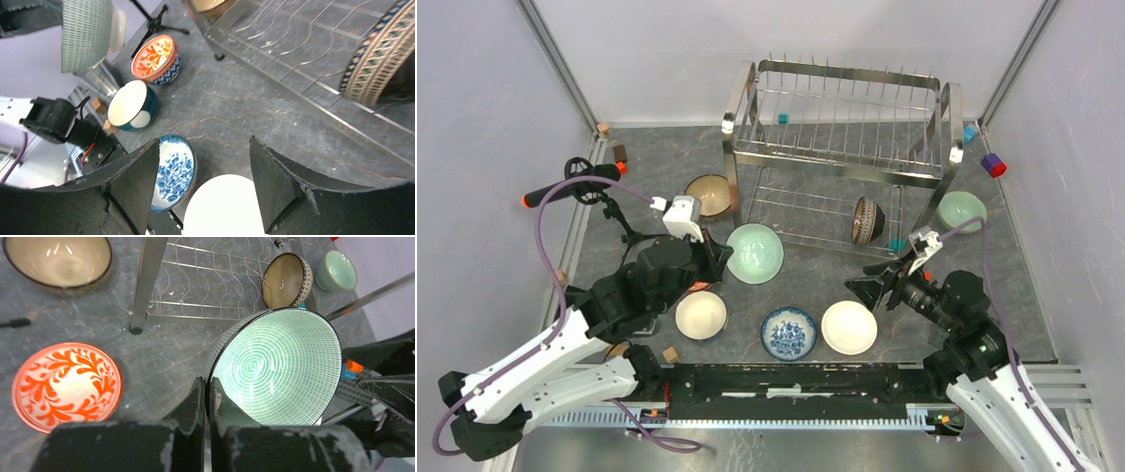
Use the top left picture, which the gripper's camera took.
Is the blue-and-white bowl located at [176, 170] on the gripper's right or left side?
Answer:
left
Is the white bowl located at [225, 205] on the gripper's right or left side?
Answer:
right
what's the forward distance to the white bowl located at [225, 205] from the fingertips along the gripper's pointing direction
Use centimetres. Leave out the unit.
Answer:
0.5
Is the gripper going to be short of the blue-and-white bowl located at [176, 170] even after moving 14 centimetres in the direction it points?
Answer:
no
